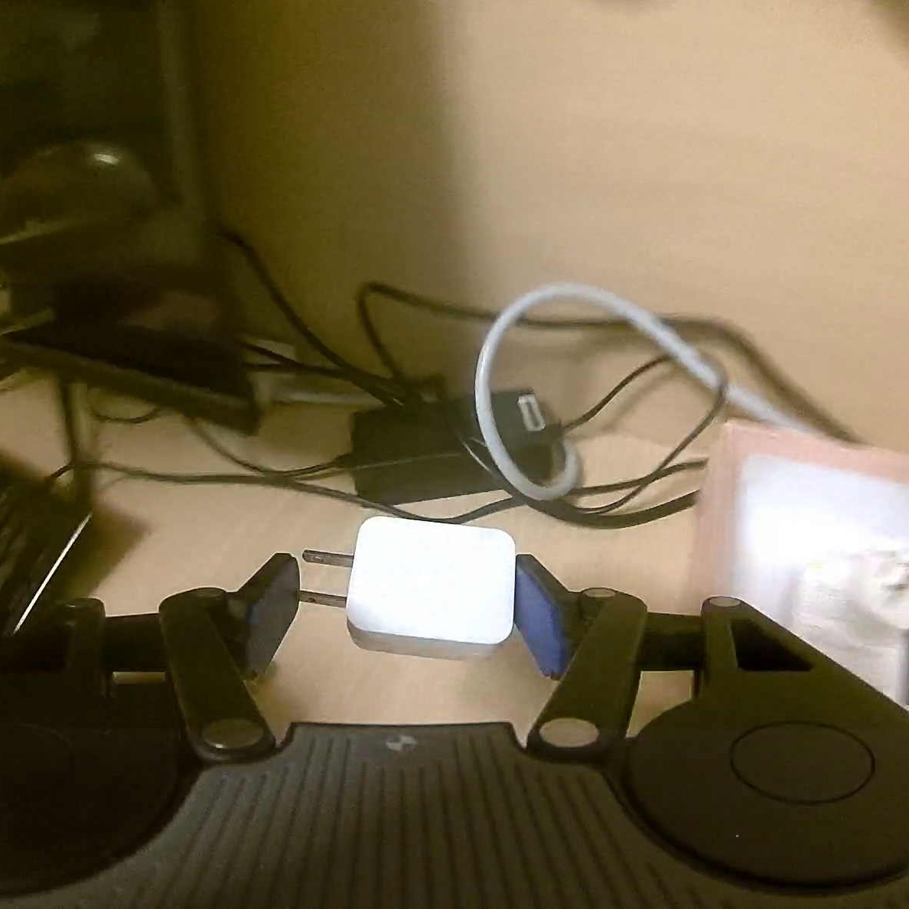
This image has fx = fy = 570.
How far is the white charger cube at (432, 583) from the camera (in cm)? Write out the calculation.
Real span ≈ 3.0 cm
Edge pixels: (424, 655), (439, 522)
Span in the image = √((439 - 424)² + (655 - 522)²) = 134 px
Depth = focal length · real span / span in the image = 570 · 3.0 / 134 = 12.8 cm
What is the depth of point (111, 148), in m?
0.209
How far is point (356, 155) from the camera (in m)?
0.309
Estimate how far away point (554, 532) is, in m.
0.300
